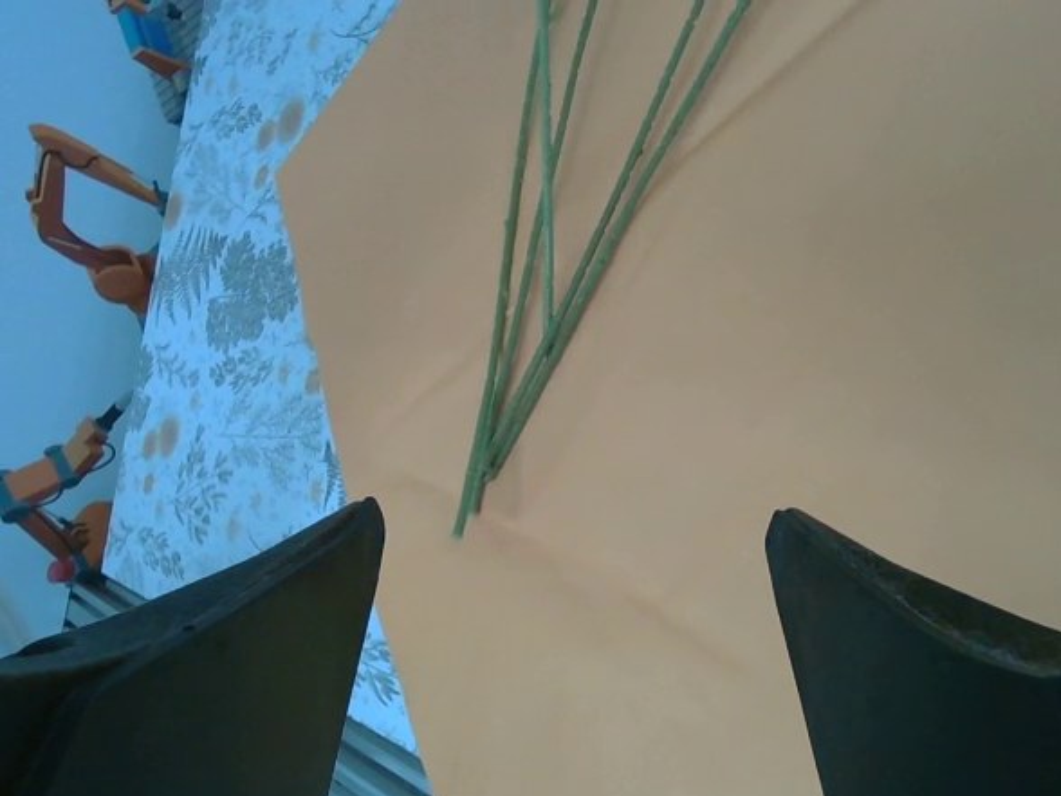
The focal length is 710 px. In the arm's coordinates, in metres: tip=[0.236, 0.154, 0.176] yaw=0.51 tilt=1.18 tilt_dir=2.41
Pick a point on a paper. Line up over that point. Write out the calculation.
Paper: pixel (867, 325)
Going straight down, the gripper lands at: (837, 546)
Gap right in the image ≈ 0.017 m
Gap up in the image ≈ 0.086 m
Image right, in the arm's axes = (cos(yaw), sin(yaw)) = (cos(0.51), sin(0.51)) = (0.873, 0.488)
Image up, in the arm's axes = (-sin(yaw), cos(yaw)) = (-0.488, 0.873)
Move = gap right × image right + gap up × image up = 0.017 × (0.873, 0.488) + 0.086 × (-0.488, 0.873) = (-0.027, 0.083) m
New position = tip + move = (0.236, 0.154) + (-0.027, 0.083) = (0.209, 0.237) m
Length of the move = √((-0.027)² + 0.083²) = 0.087 m
Lined up before the move (within 0.02 m)? 0.087 ≥ 0.02, so no
